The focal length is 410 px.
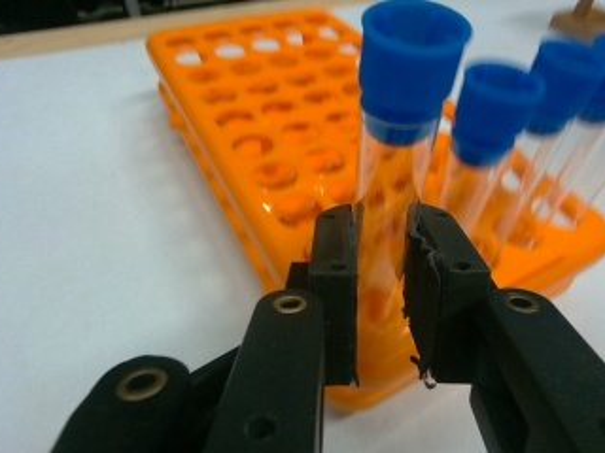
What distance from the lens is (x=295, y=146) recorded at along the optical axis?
0.181 meters

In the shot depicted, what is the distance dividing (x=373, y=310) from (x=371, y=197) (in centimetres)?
3.1

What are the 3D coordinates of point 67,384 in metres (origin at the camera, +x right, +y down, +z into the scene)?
(-0.087, 0.059, 0.160)

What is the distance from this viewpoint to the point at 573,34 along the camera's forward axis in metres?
0.379

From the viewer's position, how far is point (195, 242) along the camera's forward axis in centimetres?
20.7

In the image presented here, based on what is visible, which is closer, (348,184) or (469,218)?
(469,218)

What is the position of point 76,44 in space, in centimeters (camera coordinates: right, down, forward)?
(-20.1, -16.3, 38.6)

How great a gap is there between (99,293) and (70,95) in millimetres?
176

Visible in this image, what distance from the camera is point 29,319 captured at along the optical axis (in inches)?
7.03

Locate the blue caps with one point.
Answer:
(549, 80)

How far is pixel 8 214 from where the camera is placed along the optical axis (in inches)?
8.64

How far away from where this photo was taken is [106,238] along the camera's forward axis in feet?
0.684

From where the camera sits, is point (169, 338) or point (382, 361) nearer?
point (382, 361)

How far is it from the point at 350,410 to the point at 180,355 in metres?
0.070

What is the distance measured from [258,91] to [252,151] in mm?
52

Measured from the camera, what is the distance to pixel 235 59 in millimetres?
236

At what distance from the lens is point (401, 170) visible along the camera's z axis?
69mm

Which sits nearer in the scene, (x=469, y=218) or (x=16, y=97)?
(x=469, y=218)
